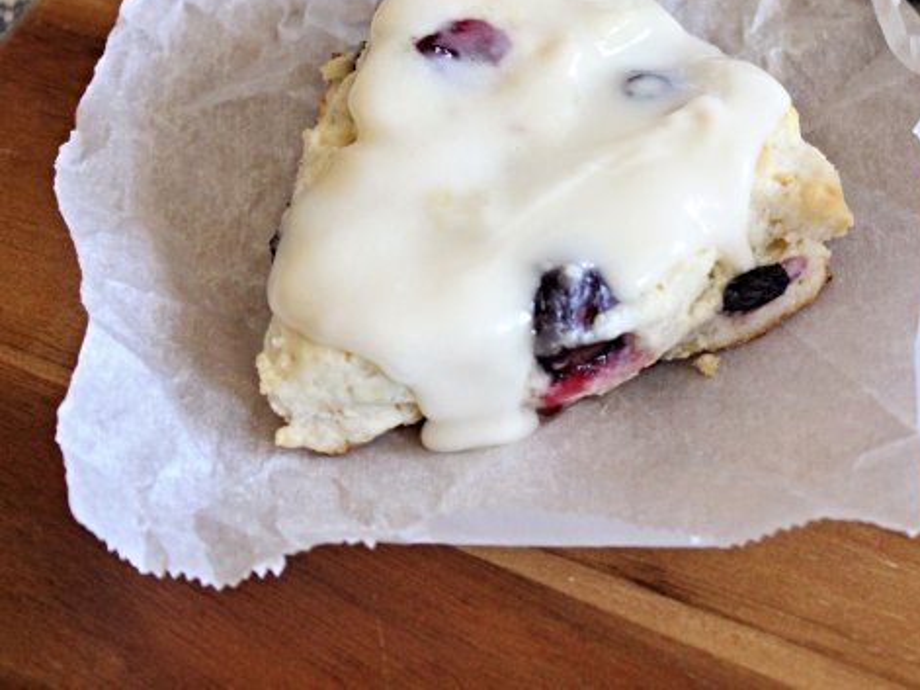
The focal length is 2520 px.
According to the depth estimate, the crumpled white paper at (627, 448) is 15 inches from the camera.
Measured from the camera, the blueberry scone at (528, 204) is 14 inches away.
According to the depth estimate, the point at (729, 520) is 14 inches from the camera.
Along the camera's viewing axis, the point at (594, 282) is 14 inches out.
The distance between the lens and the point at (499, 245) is 14 inches.
